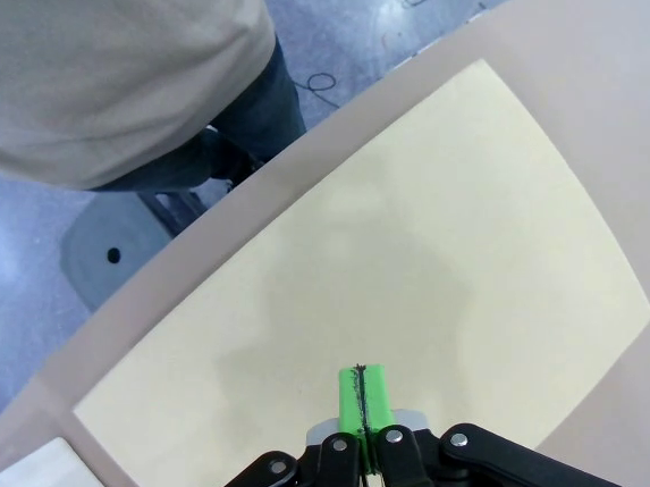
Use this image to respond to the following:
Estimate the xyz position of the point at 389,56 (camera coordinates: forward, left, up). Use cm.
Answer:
(122.8, -20.6, 60.6)

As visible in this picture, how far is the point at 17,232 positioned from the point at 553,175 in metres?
1.668

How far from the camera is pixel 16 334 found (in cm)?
125.1

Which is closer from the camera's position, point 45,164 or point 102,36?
point 102,36

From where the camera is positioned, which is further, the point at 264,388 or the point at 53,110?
the point at 53,110

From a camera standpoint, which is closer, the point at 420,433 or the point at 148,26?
the point at 420,433

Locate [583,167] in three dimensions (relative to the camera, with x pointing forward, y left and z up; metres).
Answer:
(0.342, -0.251, 0.076)

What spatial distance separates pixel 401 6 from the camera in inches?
48.55

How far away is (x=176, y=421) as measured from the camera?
0.686 feet

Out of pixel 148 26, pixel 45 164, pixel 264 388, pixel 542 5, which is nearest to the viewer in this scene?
pixel 264 388

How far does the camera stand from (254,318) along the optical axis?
0.212m

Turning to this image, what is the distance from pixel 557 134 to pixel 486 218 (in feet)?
0.663

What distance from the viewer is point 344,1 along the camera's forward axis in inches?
48.51

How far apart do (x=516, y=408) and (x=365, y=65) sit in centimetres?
120.9

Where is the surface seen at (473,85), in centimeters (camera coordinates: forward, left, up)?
(21.9, -8.6, 9.3)

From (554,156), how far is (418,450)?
0.667ft

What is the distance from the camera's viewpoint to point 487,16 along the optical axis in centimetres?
34.2

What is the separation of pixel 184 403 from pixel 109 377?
0.157 ft

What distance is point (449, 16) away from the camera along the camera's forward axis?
4.042 feet

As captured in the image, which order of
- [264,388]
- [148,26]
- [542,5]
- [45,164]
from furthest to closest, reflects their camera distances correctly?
[542,5]
[45,164]
[148,26]
[264,388]

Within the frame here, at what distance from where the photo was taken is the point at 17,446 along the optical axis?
12.54 inches

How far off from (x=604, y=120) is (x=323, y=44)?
1.062 metres

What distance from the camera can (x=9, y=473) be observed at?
0.224 m
